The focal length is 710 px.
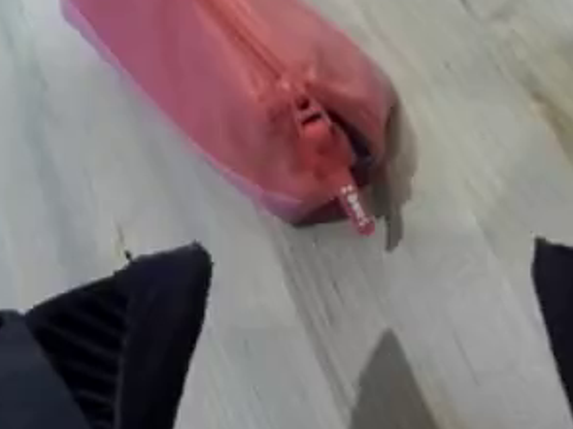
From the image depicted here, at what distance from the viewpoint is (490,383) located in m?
0.28

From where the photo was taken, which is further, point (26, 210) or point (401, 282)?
point (26, 210)

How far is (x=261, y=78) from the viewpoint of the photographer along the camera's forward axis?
266mm

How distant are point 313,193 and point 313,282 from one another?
0.05 m

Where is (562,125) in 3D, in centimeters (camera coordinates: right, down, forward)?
(11.5, -3.7, 28.6)

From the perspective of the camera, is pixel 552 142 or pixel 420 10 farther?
pixel 420 10

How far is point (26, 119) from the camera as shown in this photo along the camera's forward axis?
43.8 cm

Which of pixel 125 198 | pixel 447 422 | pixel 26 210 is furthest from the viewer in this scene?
pixel 26 210

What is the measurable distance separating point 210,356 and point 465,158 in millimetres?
149

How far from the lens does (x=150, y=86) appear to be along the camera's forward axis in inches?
13.49

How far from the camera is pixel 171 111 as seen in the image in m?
0.34

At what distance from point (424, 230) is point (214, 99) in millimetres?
104

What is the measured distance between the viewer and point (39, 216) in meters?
0.41

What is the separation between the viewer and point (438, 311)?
293 millimetres

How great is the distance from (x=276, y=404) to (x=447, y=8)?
0.647ft

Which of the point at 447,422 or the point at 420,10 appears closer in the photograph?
the point at 447,422

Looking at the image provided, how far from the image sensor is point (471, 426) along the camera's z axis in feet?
0.90

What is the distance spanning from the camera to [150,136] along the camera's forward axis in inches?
15.37

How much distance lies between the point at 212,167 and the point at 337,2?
0.341 feet

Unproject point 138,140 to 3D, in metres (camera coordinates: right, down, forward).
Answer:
(-0.078, -0.040, 0.393)

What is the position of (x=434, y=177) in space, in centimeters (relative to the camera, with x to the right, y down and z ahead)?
(6.5, -1.6, 30.8)

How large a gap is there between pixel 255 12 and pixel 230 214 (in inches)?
4.43

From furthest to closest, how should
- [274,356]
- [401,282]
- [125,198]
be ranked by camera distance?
[125,198], [274,356], [401,282]
